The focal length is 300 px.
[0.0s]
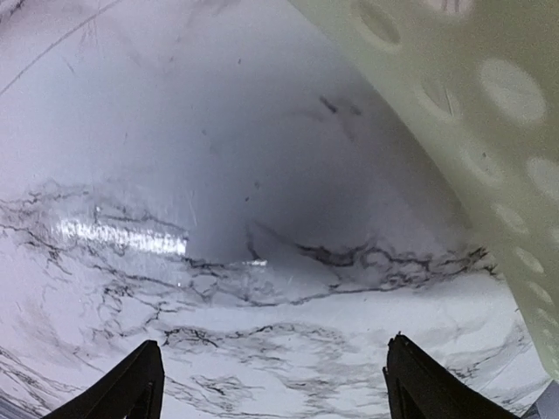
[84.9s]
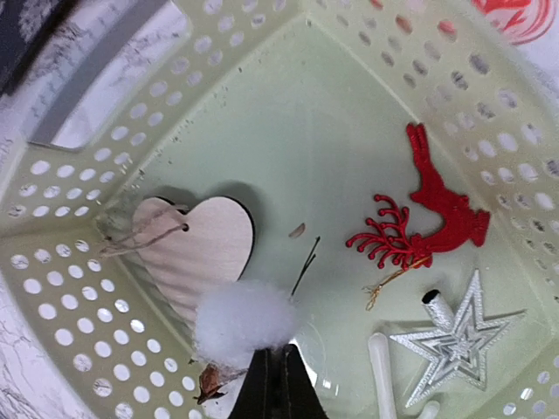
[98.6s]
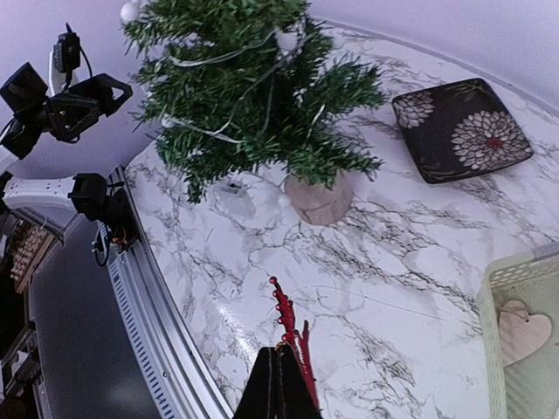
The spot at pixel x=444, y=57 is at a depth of 51.4 cm.
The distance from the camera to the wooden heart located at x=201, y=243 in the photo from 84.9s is 15.6 cm.
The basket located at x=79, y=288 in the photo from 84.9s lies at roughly 13.6 cm from the camera.
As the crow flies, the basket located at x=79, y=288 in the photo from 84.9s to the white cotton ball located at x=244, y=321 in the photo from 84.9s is 10.5 cm.
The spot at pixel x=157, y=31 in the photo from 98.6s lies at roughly 19.9 cm from the camera.
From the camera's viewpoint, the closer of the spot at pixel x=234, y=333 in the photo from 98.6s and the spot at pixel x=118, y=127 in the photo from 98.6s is the spot at pixel x=234, y=333 in the photo from 98.6s.
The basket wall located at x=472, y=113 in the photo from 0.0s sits 8.5 cm from the camera.
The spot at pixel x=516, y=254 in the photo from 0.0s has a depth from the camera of 10.2 cm.
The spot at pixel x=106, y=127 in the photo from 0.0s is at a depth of 9.1 cm.
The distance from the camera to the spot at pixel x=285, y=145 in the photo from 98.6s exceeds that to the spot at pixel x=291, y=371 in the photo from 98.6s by 18.8 cm.
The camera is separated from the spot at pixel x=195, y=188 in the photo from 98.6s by 30.0 cm.
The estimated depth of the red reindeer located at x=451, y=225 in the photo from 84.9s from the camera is 14.0 cm.
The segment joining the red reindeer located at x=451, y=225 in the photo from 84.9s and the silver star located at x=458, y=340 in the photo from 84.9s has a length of 6.9 cm.
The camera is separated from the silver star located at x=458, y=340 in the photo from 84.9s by 14.0 cm.
